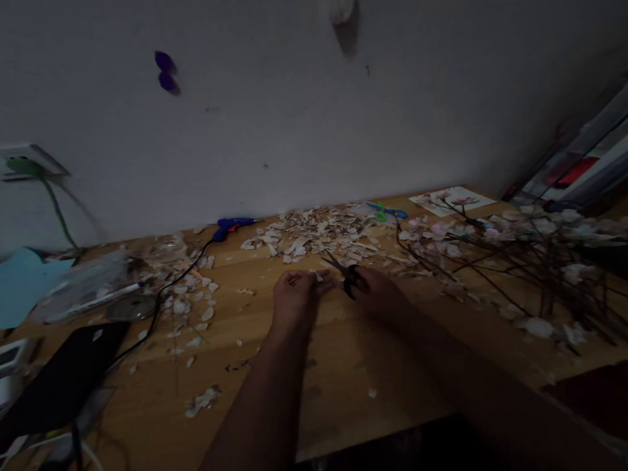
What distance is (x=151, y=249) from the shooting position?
0.527 m

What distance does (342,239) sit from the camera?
0.513 metres

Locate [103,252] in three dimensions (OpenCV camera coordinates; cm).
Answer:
(-53.8, 5.9, 53.9)

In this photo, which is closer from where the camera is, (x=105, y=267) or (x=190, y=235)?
(x=105, y=267)

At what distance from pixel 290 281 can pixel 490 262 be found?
16.26 inches

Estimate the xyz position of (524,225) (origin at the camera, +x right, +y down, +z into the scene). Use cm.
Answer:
(42.7, -2.6, 41.4)

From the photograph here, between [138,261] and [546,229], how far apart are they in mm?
891

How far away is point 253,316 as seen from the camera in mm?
379

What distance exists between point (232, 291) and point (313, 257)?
19.2 centimetres

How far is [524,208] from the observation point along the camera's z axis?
0.423m

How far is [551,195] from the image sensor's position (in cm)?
141.9

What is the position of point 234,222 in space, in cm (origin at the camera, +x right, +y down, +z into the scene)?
(-22.7, -5.1, 59.3)

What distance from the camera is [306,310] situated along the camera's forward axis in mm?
311

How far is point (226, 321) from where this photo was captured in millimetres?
373

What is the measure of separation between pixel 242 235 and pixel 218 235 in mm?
60

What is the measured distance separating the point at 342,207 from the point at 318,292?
372mm

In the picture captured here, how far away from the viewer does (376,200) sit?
0.665m

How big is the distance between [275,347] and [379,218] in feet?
1.482

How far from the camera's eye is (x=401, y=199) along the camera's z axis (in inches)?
25.64
